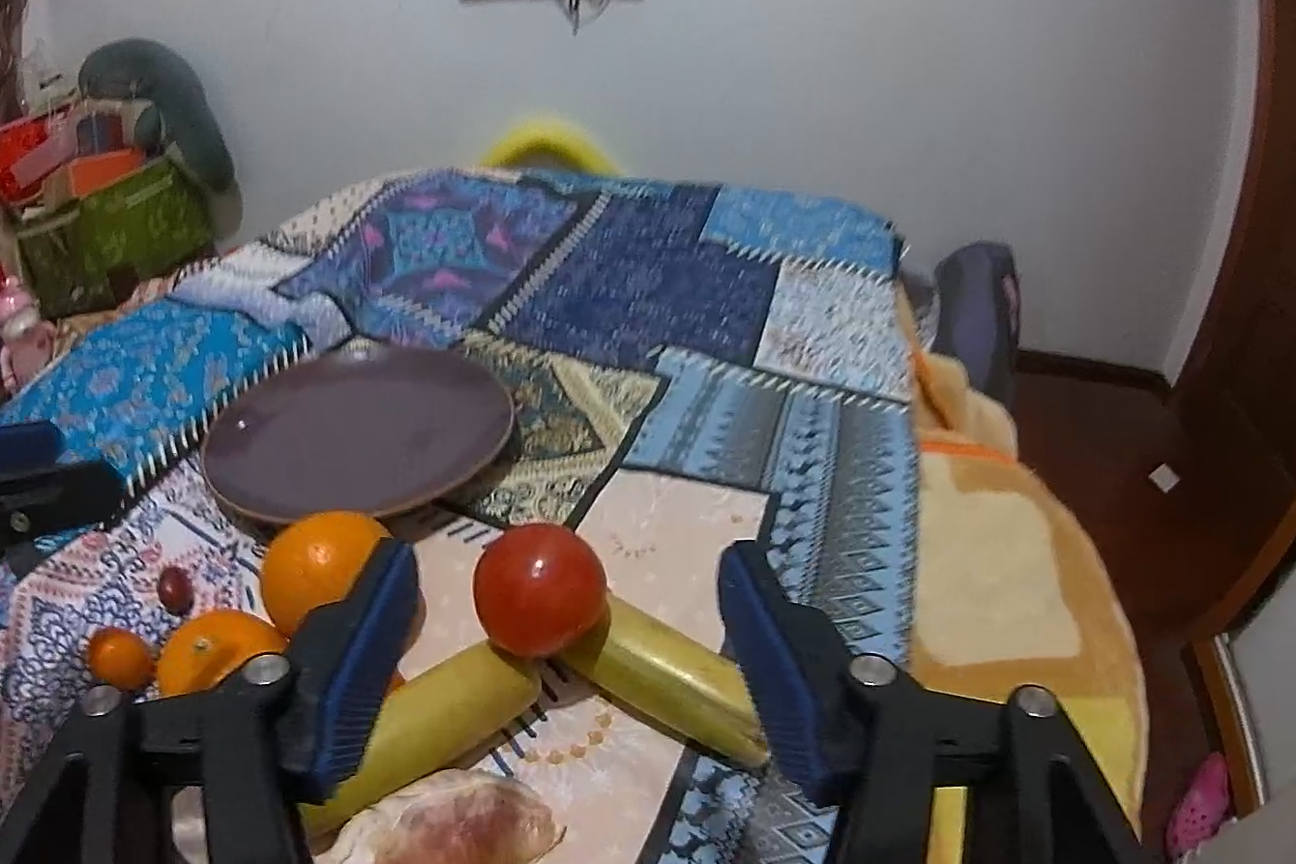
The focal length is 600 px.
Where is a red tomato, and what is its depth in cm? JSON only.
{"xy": [541, 588], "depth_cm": 19.5}
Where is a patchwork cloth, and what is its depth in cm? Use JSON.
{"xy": [696, 353], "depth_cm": 44.0}
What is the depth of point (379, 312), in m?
0.480
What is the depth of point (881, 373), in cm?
40.8
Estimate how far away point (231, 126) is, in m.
1.329
